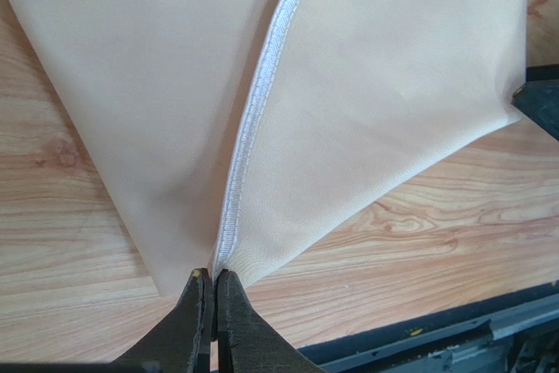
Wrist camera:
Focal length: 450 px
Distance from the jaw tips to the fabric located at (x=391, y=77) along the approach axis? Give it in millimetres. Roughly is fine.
approximately 98 millimetres
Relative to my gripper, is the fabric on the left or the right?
right
